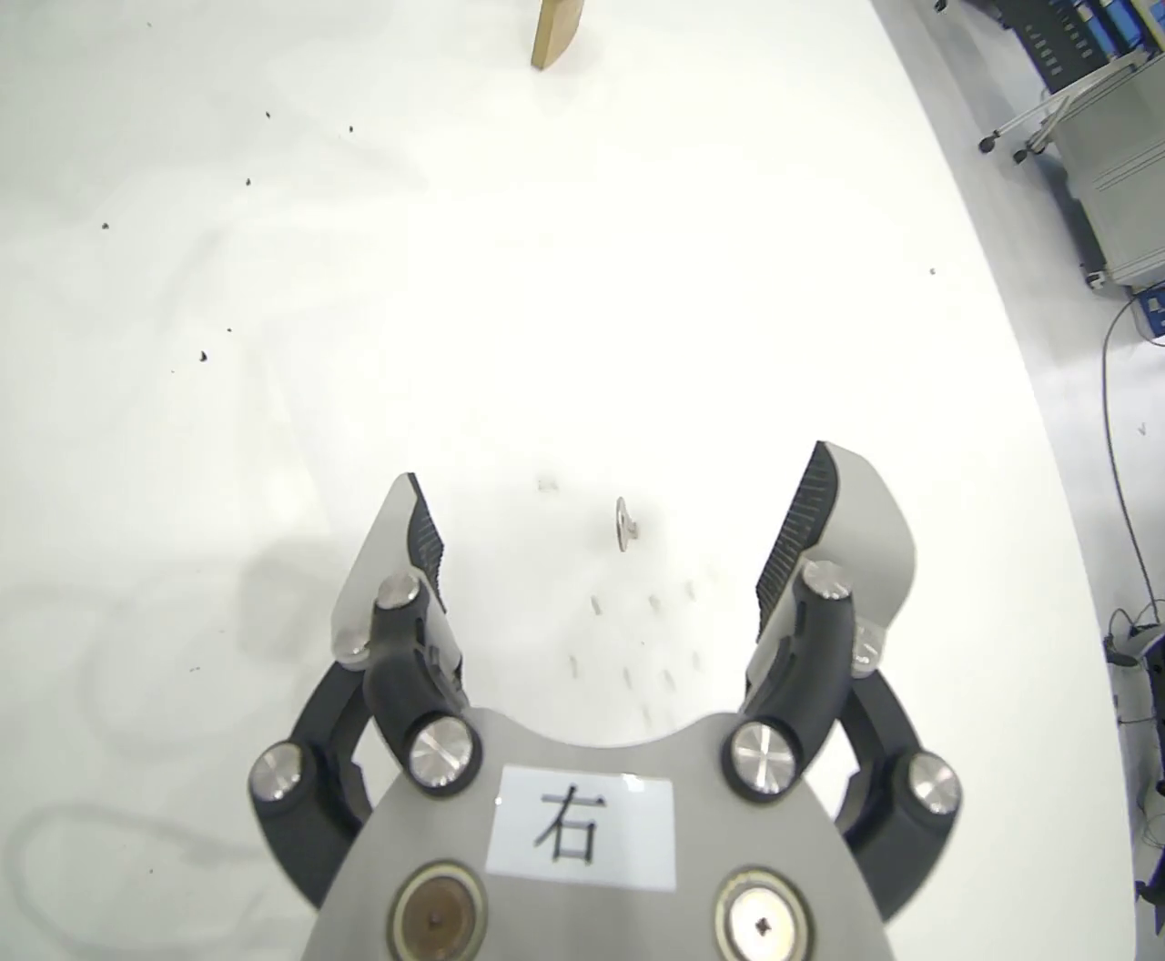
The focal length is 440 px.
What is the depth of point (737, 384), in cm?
21.0
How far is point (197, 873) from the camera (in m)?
0.120
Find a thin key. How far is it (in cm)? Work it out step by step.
Pixel: (623, 526)
Edges: (625, 500), (628, 546)
Size in the image = √((628 − 625)² + (546 − 500)²) = 46 px
Physical size ≈ 1.9 cm
Distance from the camera = focal length × physical size ÷ size in the image = 440 × 1.9 ÷ 46 = 18.2 cm
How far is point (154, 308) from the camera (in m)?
0.149
